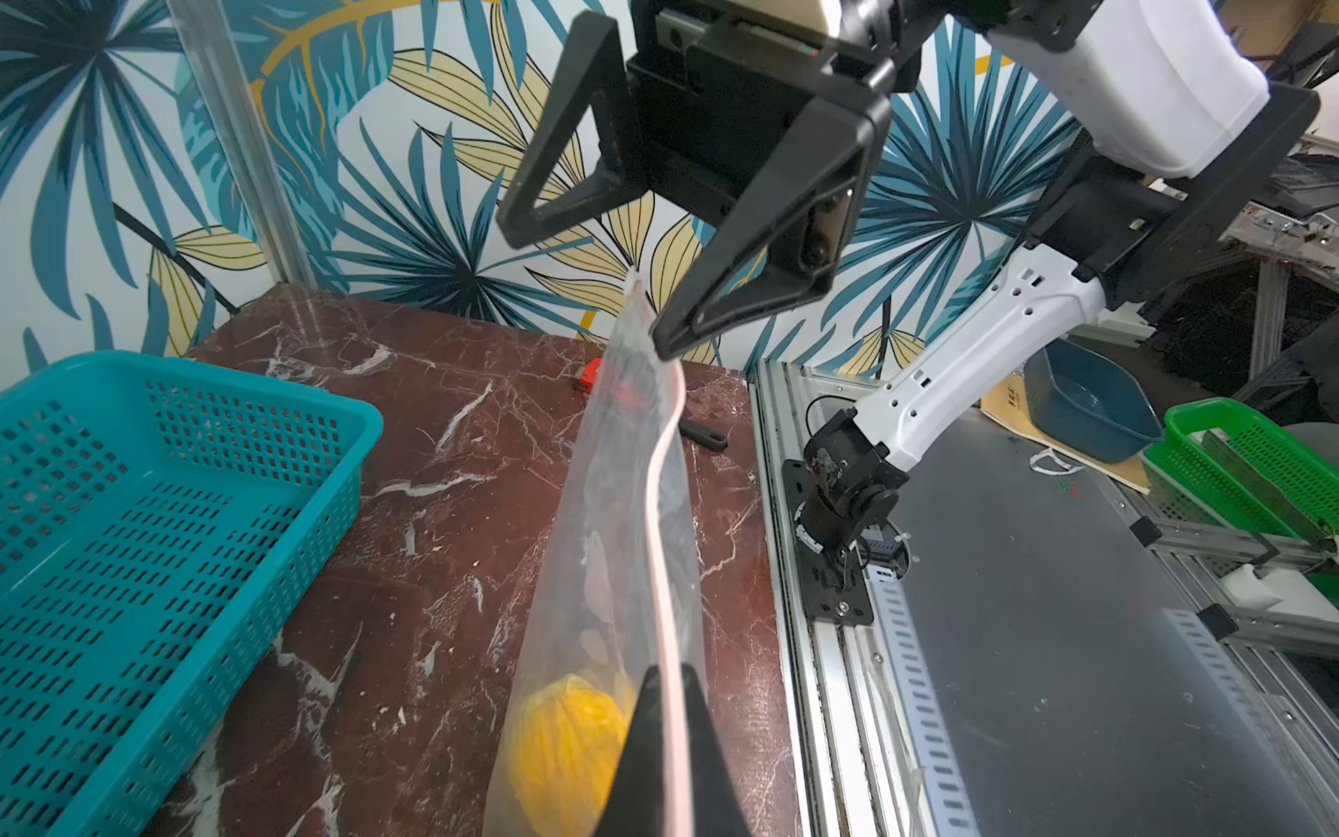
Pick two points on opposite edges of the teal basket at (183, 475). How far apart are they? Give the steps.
True span ≈ 29.2 cm
Edge pixels: (191, 362), (191, 759)
Apparent span = 759 − 362 = 397 px
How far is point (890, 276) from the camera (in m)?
0.69
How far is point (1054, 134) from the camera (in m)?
0.57
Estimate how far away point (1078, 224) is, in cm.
35.7
